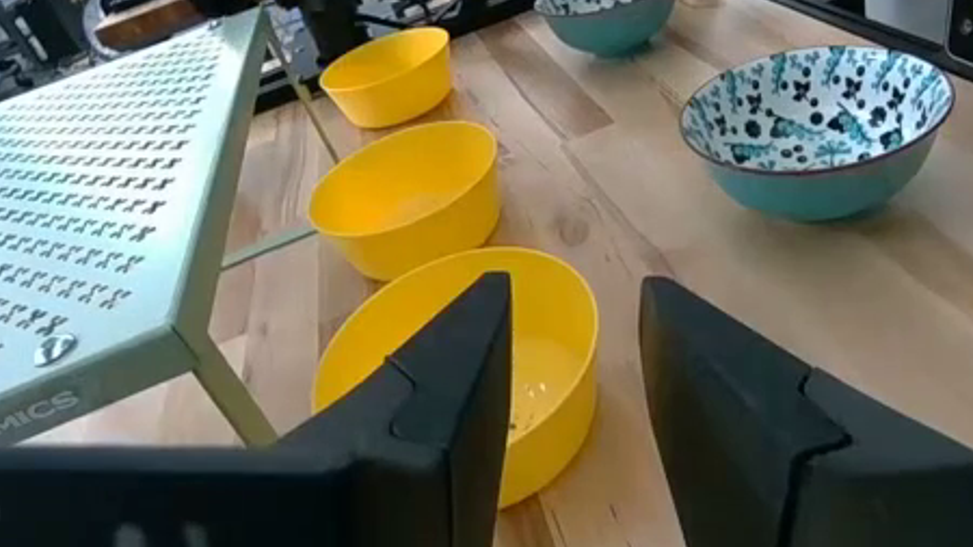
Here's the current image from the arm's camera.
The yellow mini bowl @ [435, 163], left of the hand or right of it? Left, judging by the image.
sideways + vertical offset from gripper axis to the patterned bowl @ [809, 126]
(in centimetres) The gripper should go 15.1 cm right and 4.5 cm down.
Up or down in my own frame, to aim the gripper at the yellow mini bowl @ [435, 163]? Shift down.
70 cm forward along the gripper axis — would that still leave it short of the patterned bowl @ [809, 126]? no
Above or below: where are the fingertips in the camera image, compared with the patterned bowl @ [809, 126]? In the camera image, the fingertips are below the patterned bowl @ [809, 126].
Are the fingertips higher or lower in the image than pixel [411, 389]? The fingertips are higher in the image.
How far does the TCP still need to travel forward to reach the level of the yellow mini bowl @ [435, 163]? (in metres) The yellow mini bowl @ [435, 163]: 0.361 m.
